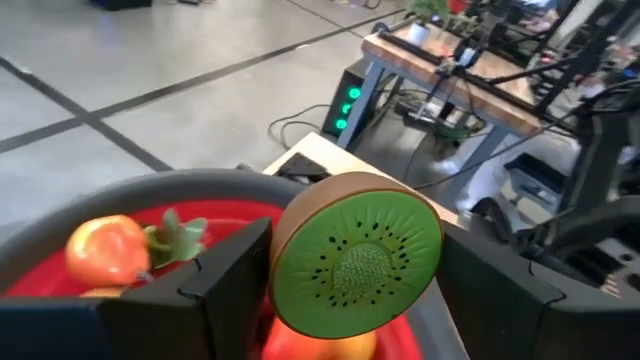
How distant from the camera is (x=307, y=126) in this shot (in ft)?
7.405

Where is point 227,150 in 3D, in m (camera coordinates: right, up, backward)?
(-0.528, 0.180, -1.809)

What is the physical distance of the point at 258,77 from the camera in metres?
2.551

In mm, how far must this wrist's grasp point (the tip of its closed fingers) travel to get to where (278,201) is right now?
93

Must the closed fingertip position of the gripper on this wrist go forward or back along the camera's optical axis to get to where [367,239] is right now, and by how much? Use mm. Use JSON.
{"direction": "back", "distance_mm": 27}

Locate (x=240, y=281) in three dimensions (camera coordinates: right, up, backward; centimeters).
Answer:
(-2.0, -2.4, -7.8)

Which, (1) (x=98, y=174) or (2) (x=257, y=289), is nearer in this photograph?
(2) (x=257, y=289)

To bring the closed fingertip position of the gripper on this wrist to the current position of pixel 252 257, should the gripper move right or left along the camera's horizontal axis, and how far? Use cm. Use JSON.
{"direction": "left", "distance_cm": 2.9}

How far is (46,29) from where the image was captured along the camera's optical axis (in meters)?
2.093

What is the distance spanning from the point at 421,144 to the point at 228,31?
2.067 meters

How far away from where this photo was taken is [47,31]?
6.822ft

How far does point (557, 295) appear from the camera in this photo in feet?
0.196

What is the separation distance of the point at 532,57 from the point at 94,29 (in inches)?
116.71

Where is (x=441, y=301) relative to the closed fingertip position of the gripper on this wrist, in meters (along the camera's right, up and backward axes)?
(0.052, -0.043, -0.058)

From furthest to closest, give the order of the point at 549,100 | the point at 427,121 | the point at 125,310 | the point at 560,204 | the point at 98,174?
the point at 427,121 > the point at 98,174 > the point at 549,100 > the point at 560,204 > the point at 125,310

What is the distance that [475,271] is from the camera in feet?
0.261

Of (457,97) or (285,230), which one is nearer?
(285,230)

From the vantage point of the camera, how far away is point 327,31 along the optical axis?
13.051 ft

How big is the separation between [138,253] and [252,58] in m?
2.886

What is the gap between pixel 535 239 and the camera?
0.382m

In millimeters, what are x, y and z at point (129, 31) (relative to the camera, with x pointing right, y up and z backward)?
(-1458, 1145, -2426)

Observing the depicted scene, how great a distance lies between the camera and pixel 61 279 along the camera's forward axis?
0.137 meters

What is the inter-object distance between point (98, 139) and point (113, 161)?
174 millimetres

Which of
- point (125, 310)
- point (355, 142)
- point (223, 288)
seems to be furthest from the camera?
point (355, 142)

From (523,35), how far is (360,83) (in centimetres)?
116.8

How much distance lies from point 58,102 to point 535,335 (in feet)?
7.123
